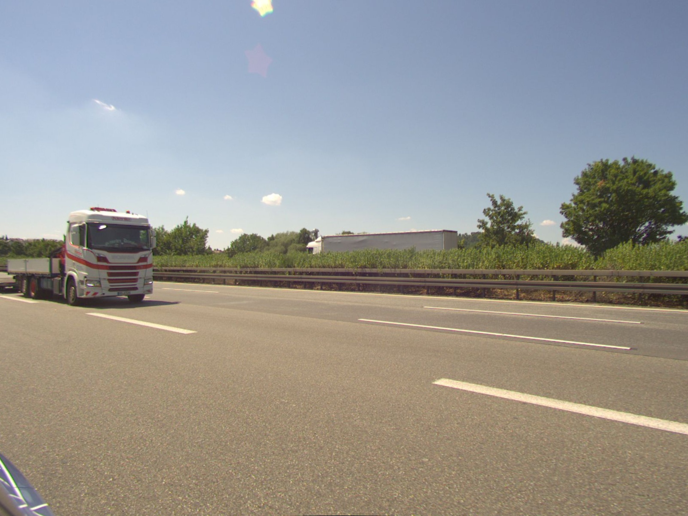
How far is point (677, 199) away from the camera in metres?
33.1

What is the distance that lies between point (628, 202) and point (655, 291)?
21.4 m

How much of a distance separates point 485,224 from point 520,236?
150 inches

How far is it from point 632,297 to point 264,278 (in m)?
18.7

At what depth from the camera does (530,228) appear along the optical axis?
40920mm

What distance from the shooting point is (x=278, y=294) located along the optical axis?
2261cm

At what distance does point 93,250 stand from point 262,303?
723cm

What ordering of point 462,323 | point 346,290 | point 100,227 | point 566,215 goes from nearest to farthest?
point 462,323 → point 100,227 → point 346,290 → point 566,215

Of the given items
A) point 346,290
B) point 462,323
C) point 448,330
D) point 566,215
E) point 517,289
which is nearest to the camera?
point 448,330

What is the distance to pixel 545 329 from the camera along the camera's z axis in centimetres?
958

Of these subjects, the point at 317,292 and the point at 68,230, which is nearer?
the point at 68,230

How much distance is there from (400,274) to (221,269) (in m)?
17.8

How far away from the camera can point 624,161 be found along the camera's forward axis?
3488cm

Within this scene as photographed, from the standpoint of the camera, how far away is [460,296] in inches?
739

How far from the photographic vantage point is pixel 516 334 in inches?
360

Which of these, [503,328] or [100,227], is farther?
[100,227]

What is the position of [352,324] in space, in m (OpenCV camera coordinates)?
(0.22, 1.65, 10.85)

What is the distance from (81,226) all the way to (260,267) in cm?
1177

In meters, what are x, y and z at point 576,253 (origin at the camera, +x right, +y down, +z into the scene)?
(9.17, -0.19, 16.90)

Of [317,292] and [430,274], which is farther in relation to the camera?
[317,292]

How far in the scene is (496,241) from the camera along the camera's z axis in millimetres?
40712

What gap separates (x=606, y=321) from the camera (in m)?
10.8

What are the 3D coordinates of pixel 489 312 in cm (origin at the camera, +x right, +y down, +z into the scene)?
(451, 163, 1324)
